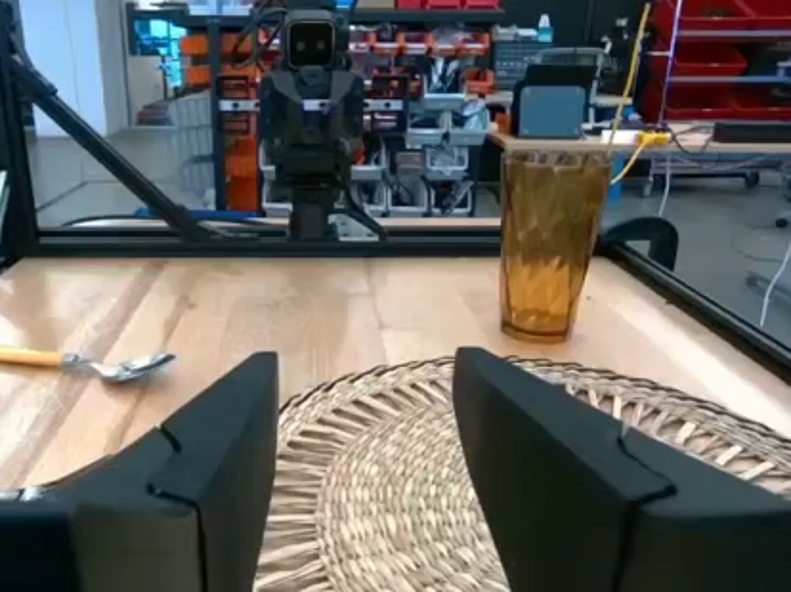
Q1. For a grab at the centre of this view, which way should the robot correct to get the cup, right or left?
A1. right

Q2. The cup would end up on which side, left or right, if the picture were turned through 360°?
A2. right

